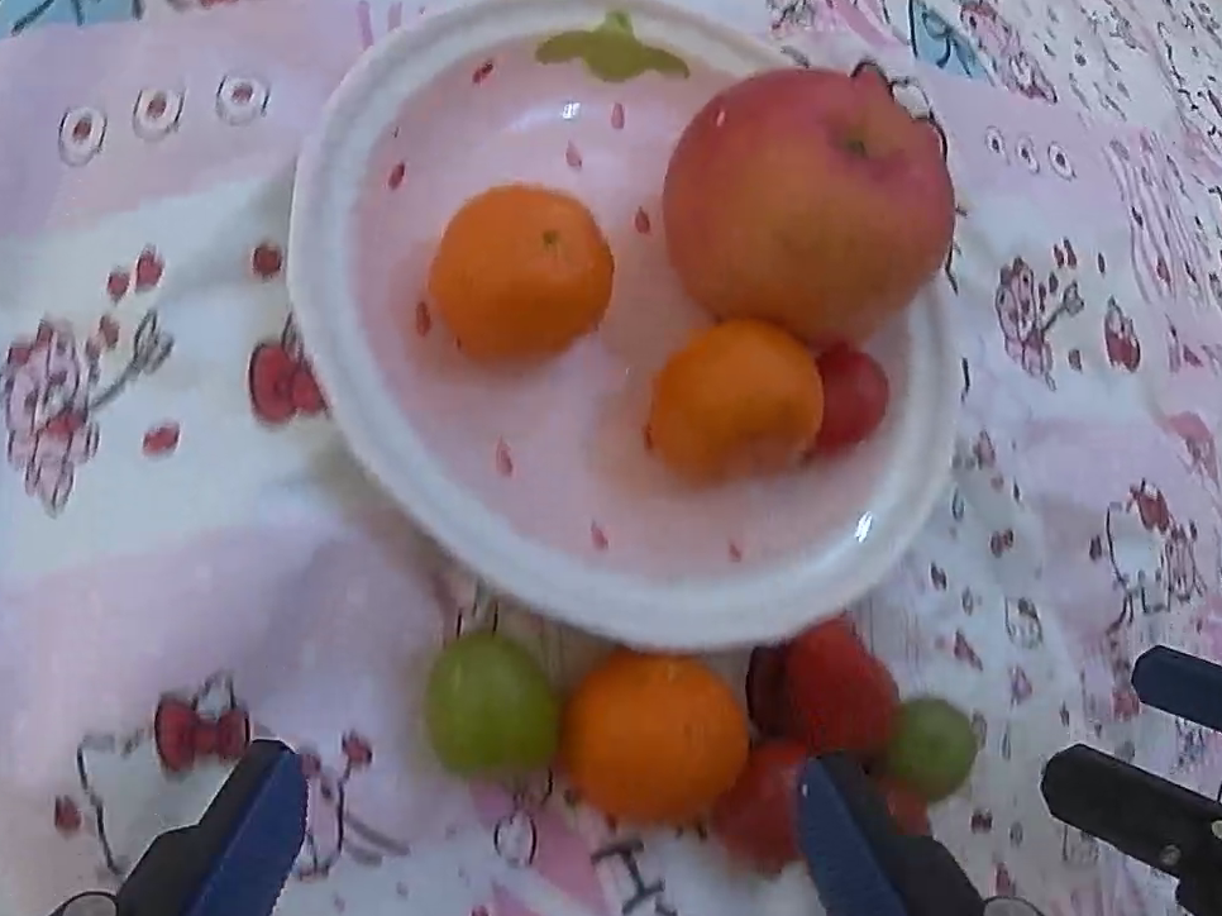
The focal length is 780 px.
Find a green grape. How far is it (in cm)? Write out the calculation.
Position in the image: (490, 705)
Endpoints: (492, 631), (492, 778)
Size in pixels = 778 - 631 = 147 px
True size ≈ 3.2 cm
Distance = focal length * true size / size in pixels = 780 * 3.2 / 147 = 17.0 cm
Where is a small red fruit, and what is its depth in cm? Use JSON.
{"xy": [854, 395], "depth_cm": 20.1}
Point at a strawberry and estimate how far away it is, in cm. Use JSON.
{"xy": [835, 692], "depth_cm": 17.9}
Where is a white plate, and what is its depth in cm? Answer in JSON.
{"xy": [342, 161], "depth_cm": 16.7}
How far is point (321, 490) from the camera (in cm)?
16.6
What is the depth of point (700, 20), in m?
0.204
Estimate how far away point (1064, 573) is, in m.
0.234
